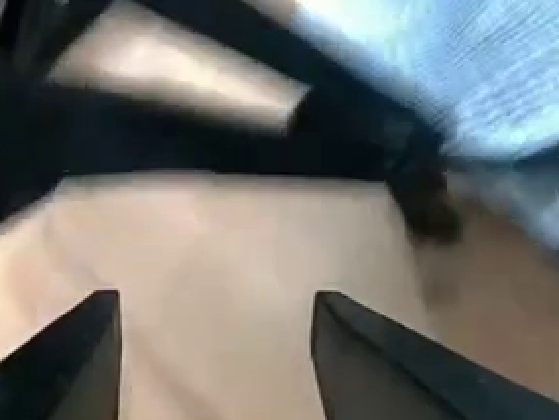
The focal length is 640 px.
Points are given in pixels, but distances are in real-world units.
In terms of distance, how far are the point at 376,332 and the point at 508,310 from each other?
113 mm

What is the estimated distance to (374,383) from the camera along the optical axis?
8.5cm

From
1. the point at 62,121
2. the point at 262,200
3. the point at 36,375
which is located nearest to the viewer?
the point at 36,375

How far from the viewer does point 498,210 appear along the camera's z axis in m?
0.205

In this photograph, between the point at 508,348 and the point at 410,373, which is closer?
the point at 410,373

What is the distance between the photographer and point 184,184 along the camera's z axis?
0.797ft

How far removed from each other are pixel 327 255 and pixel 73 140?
4.95 inches

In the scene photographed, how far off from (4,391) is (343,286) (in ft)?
0.493

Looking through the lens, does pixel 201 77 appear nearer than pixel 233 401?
No

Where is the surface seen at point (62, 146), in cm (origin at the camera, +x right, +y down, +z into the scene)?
(-3.5, -1.0, 9.9)

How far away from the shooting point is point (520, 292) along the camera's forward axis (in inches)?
7.56

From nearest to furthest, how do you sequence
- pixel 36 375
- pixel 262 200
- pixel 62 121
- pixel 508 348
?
1. pixel 36 375
2. pixel 62 121
3. pixel 508 348
4. pixel 262 200

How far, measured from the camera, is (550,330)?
0.186 meters

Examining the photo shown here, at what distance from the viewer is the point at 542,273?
19.3cm

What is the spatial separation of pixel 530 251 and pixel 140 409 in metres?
0.128

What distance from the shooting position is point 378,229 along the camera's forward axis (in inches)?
8.36

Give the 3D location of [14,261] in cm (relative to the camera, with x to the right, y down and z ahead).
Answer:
(-10.9, 2.1, 24.8)

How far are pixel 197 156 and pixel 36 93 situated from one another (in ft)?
0.096

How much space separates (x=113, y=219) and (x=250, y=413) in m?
0.095

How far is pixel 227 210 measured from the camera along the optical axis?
232 millimetres

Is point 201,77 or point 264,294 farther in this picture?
point 201,77

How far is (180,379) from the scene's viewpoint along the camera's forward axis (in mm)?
207

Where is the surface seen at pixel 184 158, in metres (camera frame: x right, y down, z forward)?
(-0.017, -0.009, 0.108)
